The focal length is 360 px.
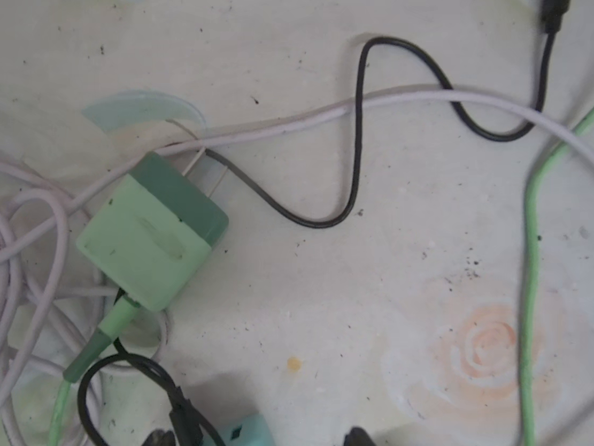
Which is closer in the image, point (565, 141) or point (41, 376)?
point (41, 376)

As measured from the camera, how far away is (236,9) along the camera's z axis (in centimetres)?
16.8

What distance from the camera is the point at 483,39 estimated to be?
177 mm

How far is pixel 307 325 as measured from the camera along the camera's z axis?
0.159m

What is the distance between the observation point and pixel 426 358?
6.41 inches

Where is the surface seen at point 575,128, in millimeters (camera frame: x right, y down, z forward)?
(118, -37, 172)

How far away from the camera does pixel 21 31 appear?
159 millimetres

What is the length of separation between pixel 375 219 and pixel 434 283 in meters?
0.037

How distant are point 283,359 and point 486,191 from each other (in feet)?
0.374

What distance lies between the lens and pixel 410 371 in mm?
162

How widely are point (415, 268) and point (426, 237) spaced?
0.014m

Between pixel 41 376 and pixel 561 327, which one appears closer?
pixel 41 376

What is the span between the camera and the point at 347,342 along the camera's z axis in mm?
160

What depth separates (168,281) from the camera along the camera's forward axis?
129 mm

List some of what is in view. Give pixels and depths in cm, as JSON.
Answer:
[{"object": "pale green charger", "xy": [147, 237], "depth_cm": 12.9}]

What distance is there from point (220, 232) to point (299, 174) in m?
0.047

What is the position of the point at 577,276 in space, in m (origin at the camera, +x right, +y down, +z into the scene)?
(0.122, 0.023, 0.172)
